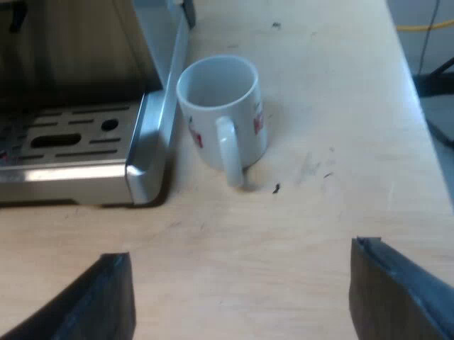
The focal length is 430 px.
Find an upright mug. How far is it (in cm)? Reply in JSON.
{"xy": [220, 99], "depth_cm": 47.2}
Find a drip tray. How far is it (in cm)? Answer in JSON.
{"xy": [71, 173], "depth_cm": 42.8}
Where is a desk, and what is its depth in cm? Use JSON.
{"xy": [319, 106], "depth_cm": 51.3}
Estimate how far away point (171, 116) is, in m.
0.496
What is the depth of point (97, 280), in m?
0.096
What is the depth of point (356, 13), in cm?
61.9
